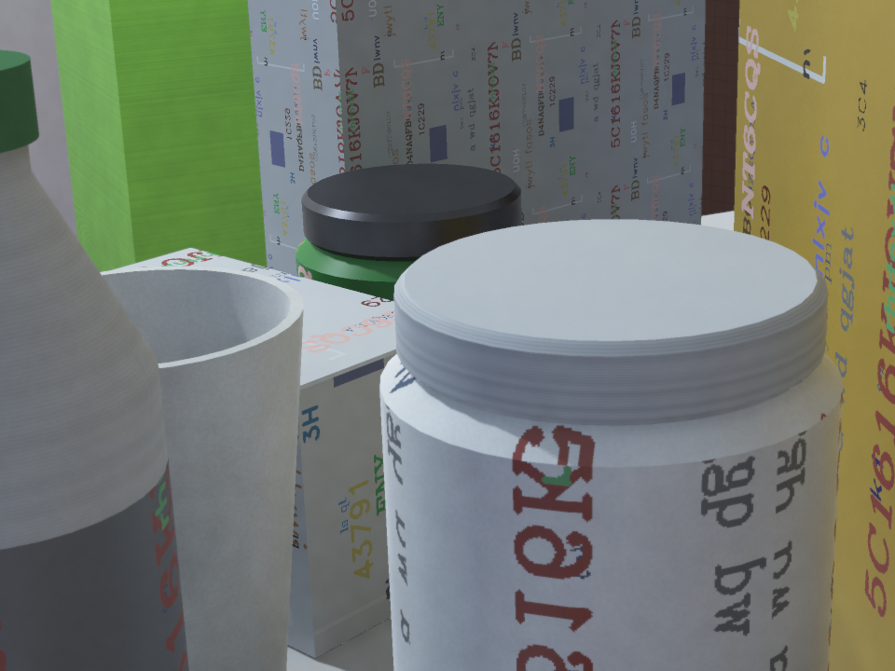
The jar at (611, 453) sits 26.5 centimeters from the camera.
In the comparison between the spot at (122, 143) and the spot at (278, 445), the closer to the camera is the spot at (278, 445).
The vector from the spot at (715, 57) to the spot at (648, 430) has a length of 323.2 centimeters.
